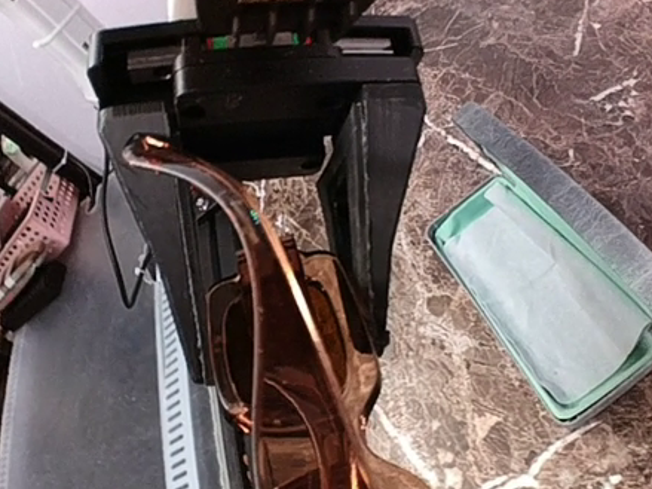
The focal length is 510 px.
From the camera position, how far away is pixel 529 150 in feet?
0.749

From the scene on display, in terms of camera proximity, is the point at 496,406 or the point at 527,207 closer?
the point at 496,406

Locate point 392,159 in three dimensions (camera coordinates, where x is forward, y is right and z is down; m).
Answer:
(0.141, 0.019, -0.024)

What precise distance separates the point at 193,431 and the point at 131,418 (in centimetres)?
9.5

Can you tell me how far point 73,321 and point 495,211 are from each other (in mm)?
534

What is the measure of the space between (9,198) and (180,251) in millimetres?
860

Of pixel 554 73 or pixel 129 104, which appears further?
pixel 554 73

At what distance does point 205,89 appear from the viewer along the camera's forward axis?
130mm

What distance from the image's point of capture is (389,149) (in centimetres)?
14.1

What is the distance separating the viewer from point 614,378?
0.221m

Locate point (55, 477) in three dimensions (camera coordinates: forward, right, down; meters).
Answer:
(0.461, -0.298, 0.248)

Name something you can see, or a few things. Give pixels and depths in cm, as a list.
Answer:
- open teal case (576, 210): 20.0 cm

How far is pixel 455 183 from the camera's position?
1.177 feet

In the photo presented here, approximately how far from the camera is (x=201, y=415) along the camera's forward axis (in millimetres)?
378

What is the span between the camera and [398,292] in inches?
13.31

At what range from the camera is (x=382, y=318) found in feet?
0.466

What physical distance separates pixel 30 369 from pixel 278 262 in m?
0.668

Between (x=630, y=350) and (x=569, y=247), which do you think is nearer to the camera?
(x=630, y=350)
